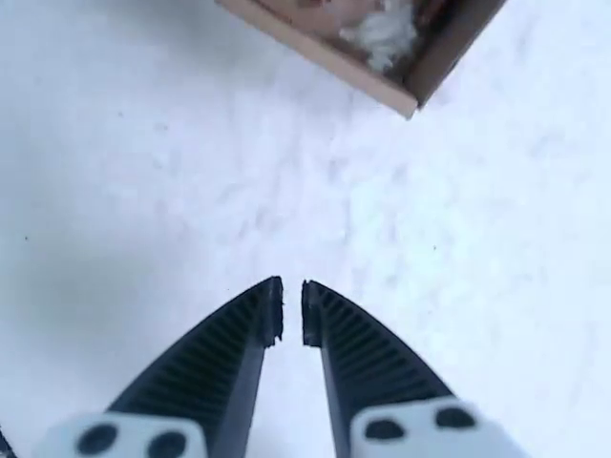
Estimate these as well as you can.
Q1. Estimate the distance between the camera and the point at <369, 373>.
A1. 94 millimeters

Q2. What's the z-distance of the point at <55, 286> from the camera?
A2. 216 millimeters

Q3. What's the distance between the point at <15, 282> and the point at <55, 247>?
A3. 33 millimeters

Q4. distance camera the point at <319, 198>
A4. 194 millimeters

